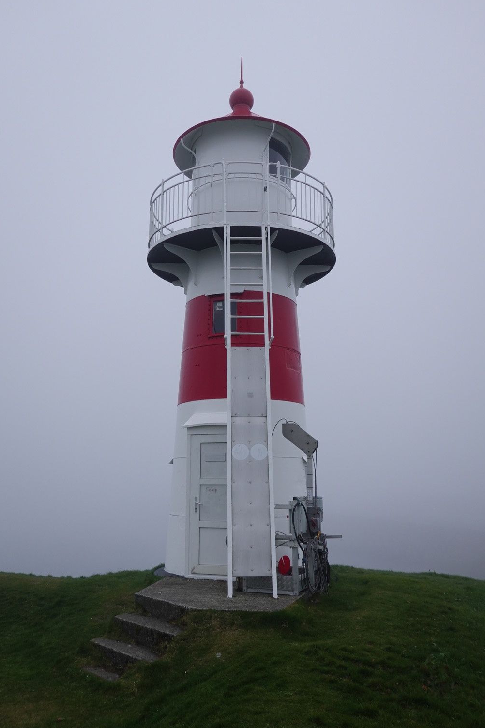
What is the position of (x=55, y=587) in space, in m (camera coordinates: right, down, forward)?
(-4.13, 4.92, 12.85)

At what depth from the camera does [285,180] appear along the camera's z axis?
13.5 metres

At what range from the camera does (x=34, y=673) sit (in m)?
9.12

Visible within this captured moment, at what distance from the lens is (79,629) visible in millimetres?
10373

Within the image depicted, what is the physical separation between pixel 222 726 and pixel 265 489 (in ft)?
16.2

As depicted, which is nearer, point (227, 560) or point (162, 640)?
point (162, 640)

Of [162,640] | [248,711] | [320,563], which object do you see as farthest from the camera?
[320,563]

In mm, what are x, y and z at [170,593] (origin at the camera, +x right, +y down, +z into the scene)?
(-1252, 3984, 10165)

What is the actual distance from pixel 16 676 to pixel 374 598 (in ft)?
19.9

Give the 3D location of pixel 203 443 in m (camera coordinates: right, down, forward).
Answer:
(-0.81, 1.62, 12.06)

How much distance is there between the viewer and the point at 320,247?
13.0m

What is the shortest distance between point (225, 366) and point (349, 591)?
5.02 m

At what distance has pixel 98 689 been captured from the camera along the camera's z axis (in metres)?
8.27

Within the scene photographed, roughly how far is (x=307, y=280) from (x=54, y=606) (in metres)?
9.37

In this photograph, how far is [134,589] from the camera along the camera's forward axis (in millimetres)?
12248

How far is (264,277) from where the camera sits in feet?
37.6

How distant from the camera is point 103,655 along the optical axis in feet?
30.1

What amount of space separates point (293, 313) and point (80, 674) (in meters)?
8.32

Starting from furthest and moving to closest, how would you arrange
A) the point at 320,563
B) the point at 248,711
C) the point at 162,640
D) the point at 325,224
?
the point at 325,224 → the point at 320,563 → the point at 162,640 → the point at 248,711

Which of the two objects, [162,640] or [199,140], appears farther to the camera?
[199,140]

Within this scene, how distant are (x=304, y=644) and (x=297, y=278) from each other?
335 inches

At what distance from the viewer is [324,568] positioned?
1072 centimetres
